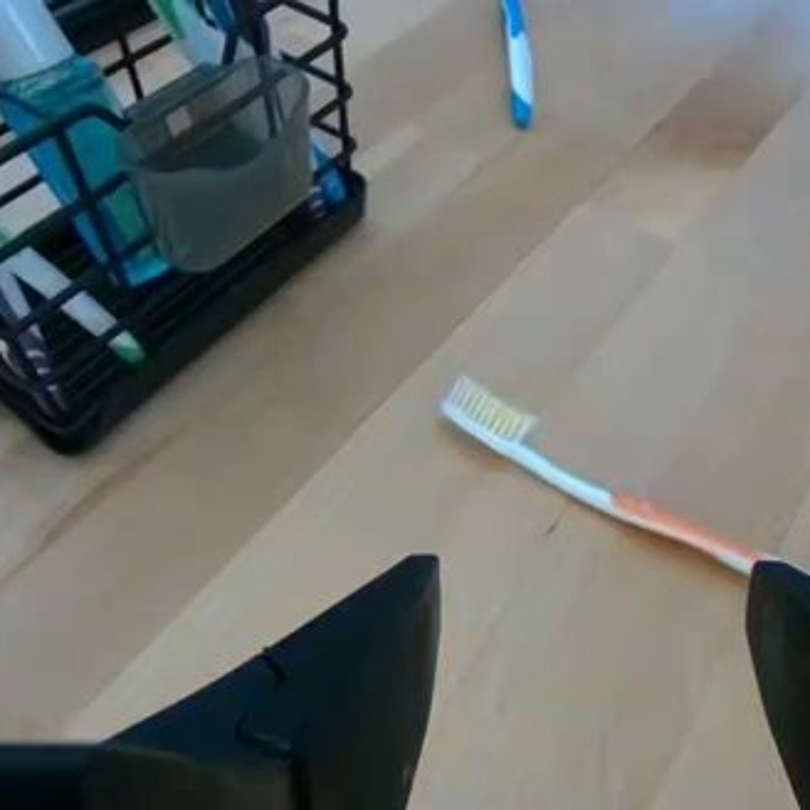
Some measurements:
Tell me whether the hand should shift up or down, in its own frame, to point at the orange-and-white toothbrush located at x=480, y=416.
down

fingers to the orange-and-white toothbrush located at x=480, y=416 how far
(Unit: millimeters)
about 176 mm

